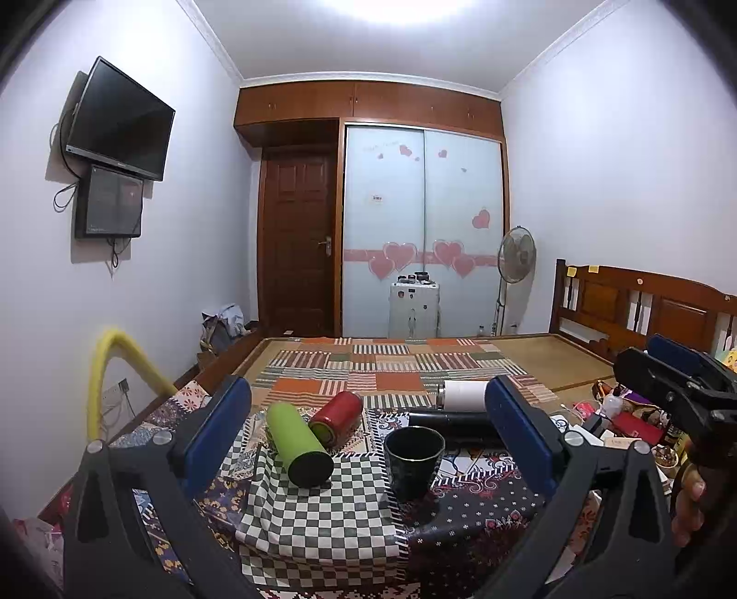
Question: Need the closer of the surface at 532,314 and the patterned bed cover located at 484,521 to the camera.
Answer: the patterned bed cover located at 484,521

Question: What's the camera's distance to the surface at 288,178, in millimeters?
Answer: ~2758 millimeters

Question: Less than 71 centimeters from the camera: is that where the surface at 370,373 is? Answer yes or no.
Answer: no

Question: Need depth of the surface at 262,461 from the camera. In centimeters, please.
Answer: ~34.0 centimeters

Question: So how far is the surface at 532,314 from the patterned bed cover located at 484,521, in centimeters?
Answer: ~213.5 centimeters

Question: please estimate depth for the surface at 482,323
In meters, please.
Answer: ~2.465 meters

